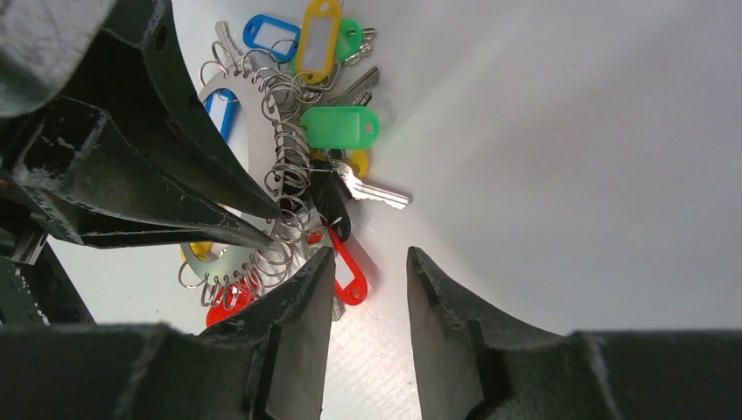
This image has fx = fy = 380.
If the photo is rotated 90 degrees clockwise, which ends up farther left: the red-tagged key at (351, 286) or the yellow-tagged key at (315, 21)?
the red-tagged key
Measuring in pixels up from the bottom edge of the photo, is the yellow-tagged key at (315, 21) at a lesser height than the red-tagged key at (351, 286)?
no
